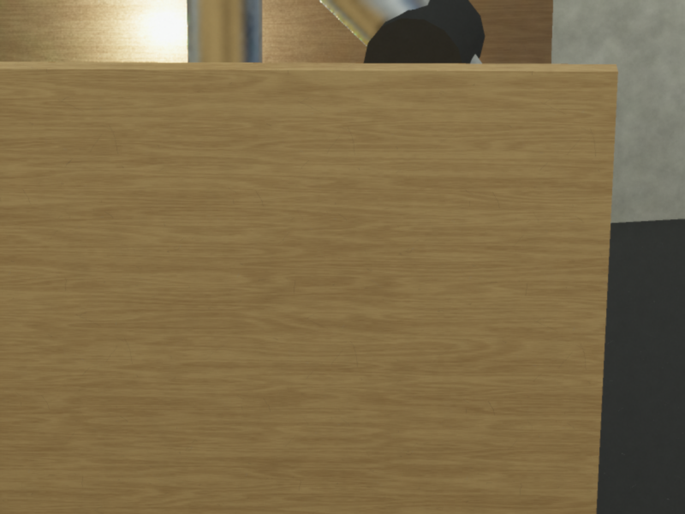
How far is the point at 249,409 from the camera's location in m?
1.775

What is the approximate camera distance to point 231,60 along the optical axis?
6.080 ft

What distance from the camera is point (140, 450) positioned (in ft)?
5.909

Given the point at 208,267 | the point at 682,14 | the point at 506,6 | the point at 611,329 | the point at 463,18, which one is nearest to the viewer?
the point at 208,267

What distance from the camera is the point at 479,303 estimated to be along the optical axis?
1.715 meters

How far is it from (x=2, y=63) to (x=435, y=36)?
409 millimetres

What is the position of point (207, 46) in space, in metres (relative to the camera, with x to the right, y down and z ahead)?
(-0.134, -0.209, 1.850)

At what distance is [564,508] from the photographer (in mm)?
1802

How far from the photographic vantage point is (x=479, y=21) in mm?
1857

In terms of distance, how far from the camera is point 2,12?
271.6 cm

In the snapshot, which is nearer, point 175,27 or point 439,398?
point 439,398

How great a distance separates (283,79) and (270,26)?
108.4 cm

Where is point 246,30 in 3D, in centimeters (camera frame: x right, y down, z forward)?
(-9.6, -22.5, 184.7)

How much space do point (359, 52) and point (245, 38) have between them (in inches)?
34.38

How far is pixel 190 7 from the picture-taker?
184.9 cm

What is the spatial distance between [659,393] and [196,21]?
2.387 meters

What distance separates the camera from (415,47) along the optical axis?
1783 millimetres

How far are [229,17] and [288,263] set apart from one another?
10.99 inches

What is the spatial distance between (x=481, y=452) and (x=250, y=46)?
0.463m

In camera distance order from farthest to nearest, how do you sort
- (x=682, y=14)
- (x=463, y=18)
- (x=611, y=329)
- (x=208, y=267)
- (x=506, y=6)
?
(x=682, y=14) > (x=611, y=329) > (x=506, y=6) > (x=463, y=18) > (x=208, y=267)

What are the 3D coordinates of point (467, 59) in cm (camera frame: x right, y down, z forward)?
(12.0, -19.1, 179.7)

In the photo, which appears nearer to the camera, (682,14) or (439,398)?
(439,398)
